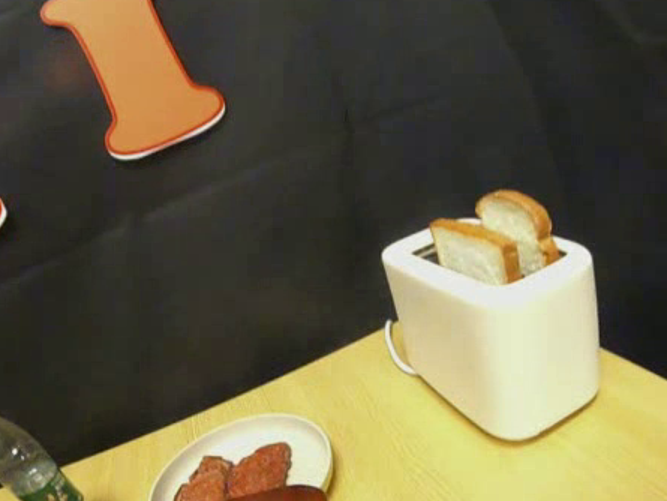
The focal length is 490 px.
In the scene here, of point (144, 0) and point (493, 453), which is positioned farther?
point (144, 0)

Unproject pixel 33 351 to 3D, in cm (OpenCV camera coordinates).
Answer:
(-41.3, 15.2, 55.8)

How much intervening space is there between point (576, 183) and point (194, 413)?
69.3 centimetres

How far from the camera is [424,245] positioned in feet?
1.485

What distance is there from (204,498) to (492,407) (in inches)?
11.54

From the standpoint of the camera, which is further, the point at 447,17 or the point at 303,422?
the point at 447,17

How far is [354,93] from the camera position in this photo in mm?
623

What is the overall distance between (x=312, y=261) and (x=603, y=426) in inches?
17.14

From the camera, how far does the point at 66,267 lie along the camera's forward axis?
1.838 ft

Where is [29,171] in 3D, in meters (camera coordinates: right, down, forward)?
(-0.381, -0.129, 0.523)

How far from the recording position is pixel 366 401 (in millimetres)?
510

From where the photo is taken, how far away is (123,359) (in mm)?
605

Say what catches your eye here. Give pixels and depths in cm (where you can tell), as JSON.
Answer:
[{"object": "clear plastic bottle", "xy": [29, 477]}, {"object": "white rounded toaster", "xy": [498, 339], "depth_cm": 32.7}, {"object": "shallow white plate", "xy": [309, 444], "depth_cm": 44.7}]

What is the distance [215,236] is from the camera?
0.612m

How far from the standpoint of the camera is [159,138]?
0.566 m

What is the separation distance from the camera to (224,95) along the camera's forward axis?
1.896 ft

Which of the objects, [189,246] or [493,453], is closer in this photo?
[493,453]

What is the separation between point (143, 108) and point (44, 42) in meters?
0.180
